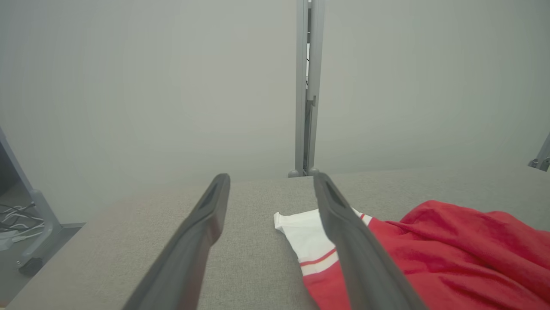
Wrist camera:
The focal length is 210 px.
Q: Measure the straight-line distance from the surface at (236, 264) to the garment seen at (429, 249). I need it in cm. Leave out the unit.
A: 23.2
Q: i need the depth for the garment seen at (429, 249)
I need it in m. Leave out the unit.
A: 0.235
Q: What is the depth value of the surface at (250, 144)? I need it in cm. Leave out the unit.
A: 73.2
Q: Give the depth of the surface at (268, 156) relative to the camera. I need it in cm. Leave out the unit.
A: 75.7
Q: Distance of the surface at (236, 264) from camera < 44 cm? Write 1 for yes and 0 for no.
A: 1
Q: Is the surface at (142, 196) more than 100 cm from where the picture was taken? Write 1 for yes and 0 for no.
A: 0
